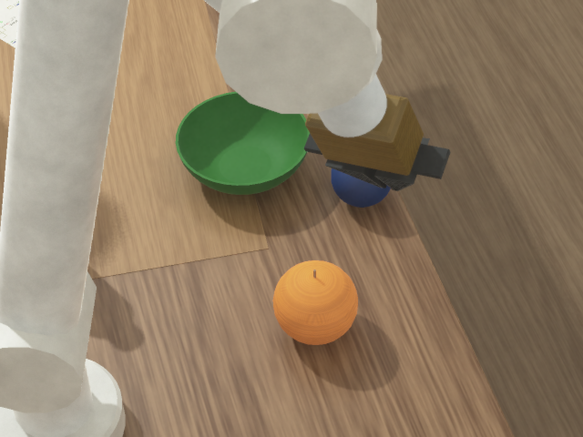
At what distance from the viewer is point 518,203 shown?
2744mm

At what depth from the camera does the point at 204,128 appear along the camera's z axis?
1.612 m

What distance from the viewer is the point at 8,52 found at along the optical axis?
1.745 m

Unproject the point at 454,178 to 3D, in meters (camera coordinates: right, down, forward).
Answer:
(0.314, -0.077, 2.793)

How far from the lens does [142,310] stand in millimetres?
1468

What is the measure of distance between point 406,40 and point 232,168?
60.78 inches

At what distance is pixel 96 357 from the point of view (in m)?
1.430

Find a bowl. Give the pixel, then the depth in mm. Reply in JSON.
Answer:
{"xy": [240, 145], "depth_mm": 1619}

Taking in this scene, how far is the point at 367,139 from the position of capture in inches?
39.67

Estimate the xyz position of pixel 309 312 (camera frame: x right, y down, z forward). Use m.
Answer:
(0.017, 0.090, 1.379)

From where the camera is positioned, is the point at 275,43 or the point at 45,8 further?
the point at 45,8

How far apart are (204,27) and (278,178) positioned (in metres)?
0.319

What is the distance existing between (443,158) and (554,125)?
6.205ft

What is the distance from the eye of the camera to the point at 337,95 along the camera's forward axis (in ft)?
2.886

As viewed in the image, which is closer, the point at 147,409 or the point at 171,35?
the point at 147,409

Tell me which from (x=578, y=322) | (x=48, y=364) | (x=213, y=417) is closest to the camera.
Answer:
(x=48, y=364)

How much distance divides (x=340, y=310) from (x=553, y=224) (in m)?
1.394

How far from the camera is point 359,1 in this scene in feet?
2.775
